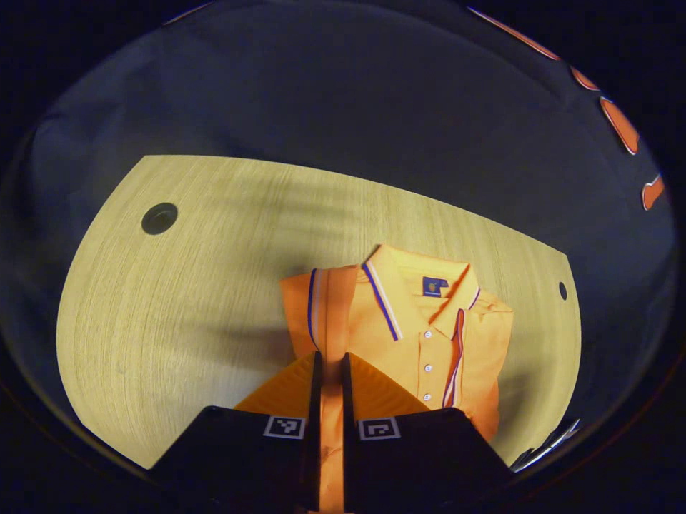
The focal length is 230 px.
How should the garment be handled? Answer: Grip the fabric gently, keeping its folds.
Relative to the pale wooden table @ [176, 300], how far back does point [370, 202] sit? Answer: Around 143 mm.
What's the distance from my viewpoint to the orange polo shirt @ [426, 328]? Answer: Around 256 mm.
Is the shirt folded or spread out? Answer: The shirt is folded.
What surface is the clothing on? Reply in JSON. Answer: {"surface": "table", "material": "light wood grain"}
